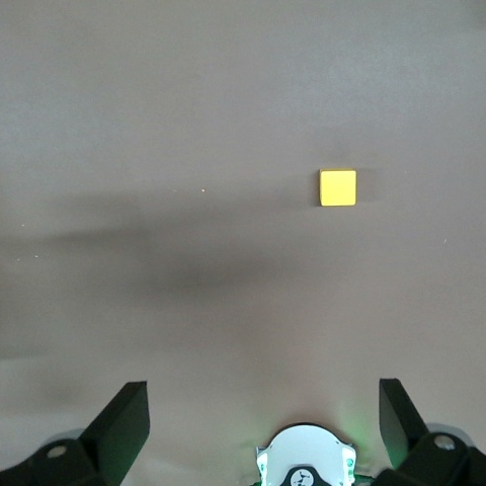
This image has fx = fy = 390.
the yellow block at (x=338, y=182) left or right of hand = right
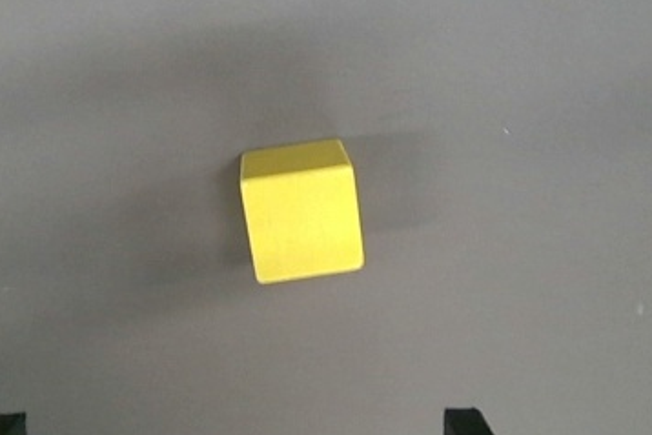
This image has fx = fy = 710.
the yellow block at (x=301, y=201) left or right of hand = right
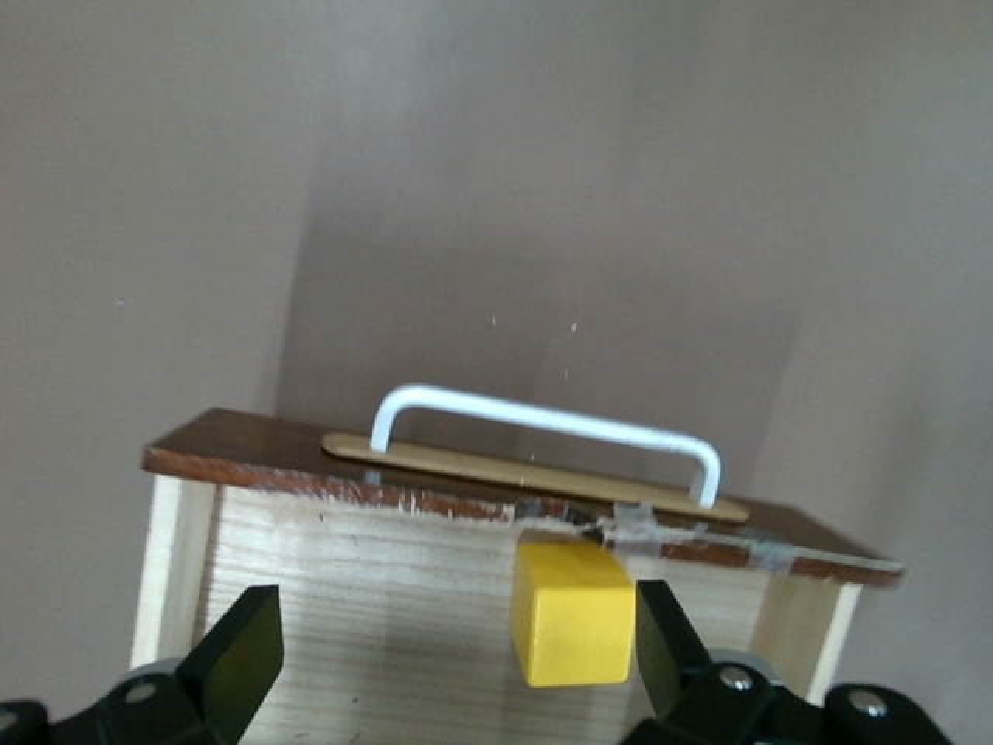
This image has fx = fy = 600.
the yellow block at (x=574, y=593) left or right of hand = right
